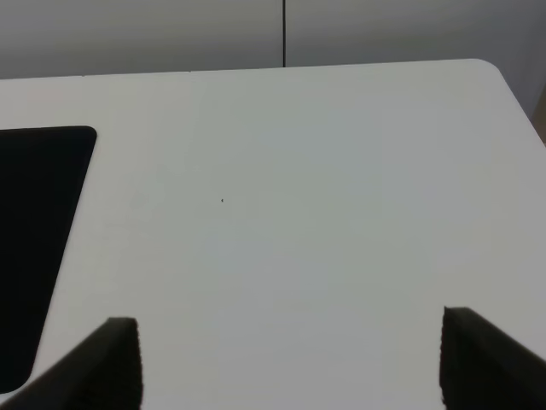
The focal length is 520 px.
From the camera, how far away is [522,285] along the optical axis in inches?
17.47

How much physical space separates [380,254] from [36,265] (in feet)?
1.00

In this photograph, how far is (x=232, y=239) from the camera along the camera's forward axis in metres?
0.48

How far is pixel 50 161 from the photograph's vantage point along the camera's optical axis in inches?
21.91

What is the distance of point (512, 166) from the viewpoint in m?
0.54

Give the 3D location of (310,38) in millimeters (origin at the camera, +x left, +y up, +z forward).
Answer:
(-49, 236, 735)

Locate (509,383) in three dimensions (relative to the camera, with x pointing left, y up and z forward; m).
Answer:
(-0.039, -0.029, 0.087)

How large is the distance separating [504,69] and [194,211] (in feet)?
1.88

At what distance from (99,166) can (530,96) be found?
2.269 ft

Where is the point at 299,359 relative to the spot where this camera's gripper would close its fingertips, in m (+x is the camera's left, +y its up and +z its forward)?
(-0.017, -0.088, 0.282)

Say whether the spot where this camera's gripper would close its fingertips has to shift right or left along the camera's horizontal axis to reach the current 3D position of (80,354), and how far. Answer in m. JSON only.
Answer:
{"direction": "left", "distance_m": 0.039}

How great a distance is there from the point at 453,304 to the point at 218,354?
19.6 cm

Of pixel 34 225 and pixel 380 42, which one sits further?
pixel 380 42

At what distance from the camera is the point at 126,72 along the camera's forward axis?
29.37 inches

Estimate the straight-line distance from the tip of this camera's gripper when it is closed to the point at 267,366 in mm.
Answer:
294

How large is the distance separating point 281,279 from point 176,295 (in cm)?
9.0

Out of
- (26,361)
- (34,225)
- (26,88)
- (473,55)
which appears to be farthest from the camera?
(473,55)

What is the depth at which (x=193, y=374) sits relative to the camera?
395 mm

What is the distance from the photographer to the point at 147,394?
0.39 metres

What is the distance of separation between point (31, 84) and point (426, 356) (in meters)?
0.56

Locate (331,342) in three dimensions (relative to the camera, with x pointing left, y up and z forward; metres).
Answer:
(-0.044, -0.108, 0.411)

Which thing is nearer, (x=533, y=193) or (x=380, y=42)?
(x=533, y=193)

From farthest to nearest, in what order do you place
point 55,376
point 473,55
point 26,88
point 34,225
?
point 473,55, point 26,88, point 34,225, point 55,376

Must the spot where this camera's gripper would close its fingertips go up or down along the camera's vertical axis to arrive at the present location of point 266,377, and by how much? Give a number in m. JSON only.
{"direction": "down", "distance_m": 0.099}

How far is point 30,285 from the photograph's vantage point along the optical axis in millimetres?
450

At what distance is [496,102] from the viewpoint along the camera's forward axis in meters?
0.61
